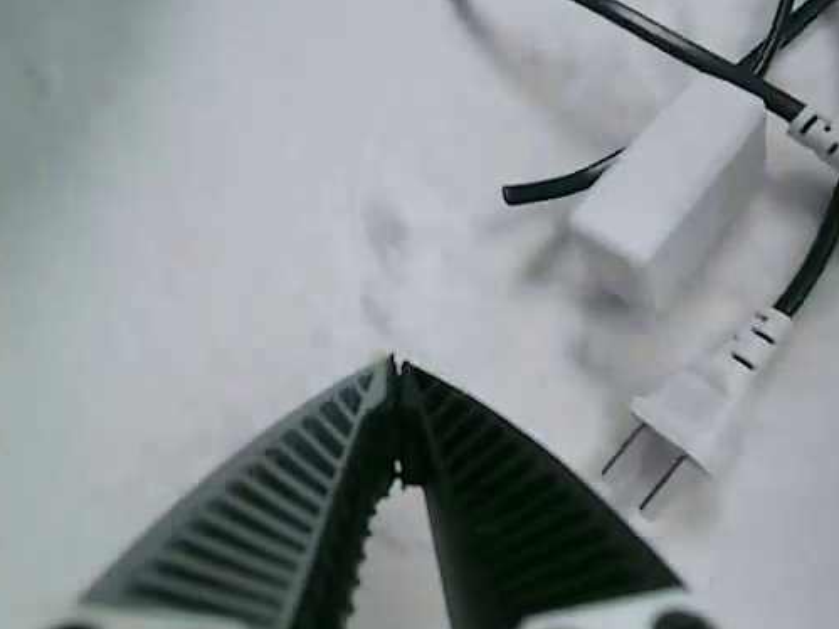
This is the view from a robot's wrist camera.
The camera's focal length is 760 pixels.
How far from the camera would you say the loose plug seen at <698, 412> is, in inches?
5.9 inches
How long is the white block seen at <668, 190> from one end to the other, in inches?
1.8 inches
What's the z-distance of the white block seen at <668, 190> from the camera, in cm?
14.0 centimetres
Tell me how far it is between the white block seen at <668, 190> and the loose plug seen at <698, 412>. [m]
0.045 metres
